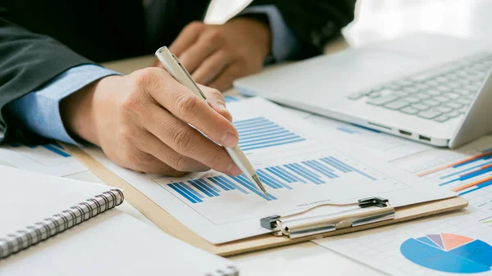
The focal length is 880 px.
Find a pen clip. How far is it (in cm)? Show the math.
Location: (189, 76)
Endpoints: (171, 52), (206, 99)
Span in the image = √((206 − 171)² + (99 − 52)²) = 59 px
Real span ≈ 4.3 cm
Depth = focal length × real span / span in the image = 880 × 4.3 / 59 = 64.1 cm
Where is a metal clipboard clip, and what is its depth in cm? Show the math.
Location: (329, 221)
Endpoints: (261, 226), (393, 208)
Span in the image = √((393 − 261)² + (226 − 208)²) = 133 px
Real span ≈ 8.8 cm
Depth = focal length × real span / span in the image = 880 × 8.8 / 133 = 58.2 cm
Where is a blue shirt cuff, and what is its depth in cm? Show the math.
Location: (50, 100)
Endpoints: (24, 126), (97, 65)
Span in the image = √((97 − 24)² + (126 − 65)²) = 95 px
Real span ≈ 8.0 cm
Depth = focal length × real span / span in the image = 880 × 8.0 / 95 = 74.1 cm
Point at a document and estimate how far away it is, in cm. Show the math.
Location: (281, 174)
Endpoints: (91, 154), (452, 193)
Span in the image = √((452 − 91)² + (193 − 154)²) = 363 px
Real span ≈ 26.9 cm
Depth = focal length × real span / span in the image = 880 × 26.9 / 363 = 65.2 cm
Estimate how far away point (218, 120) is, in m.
0.63
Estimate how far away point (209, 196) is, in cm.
63.3
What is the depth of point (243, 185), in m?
0.65
